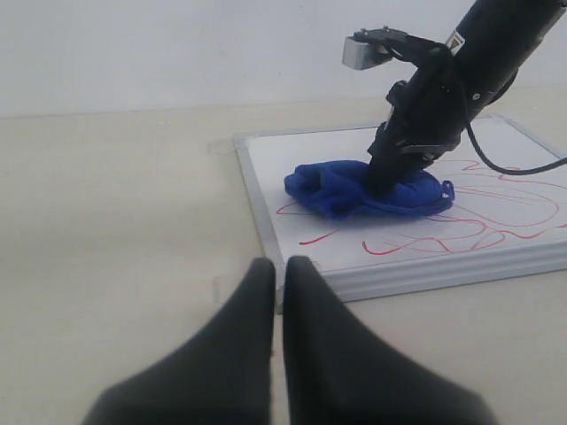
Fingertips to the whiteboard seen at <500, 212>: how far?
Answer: The Euclidean distance from the gripper fingertips to the whiteboard seen at <500, 212> is 391 mm.
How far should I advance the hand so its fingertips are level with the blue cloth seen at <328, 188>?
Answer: Looking down the gripper's axis, the fingertips are behind the blue cloth seen at <328, 188> by 293 mm.
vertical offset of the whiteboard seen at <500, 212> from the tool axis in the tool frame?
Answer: The gripper's vertical error to the whiteboard seen at <500, 212>, expressed in its own frame, is 103 mm down.
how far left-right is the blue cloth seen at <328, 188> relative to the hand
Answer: Relative to the jaws, the side-to-side position of the blue cloth seen at <328, 188> is 43 mm right.
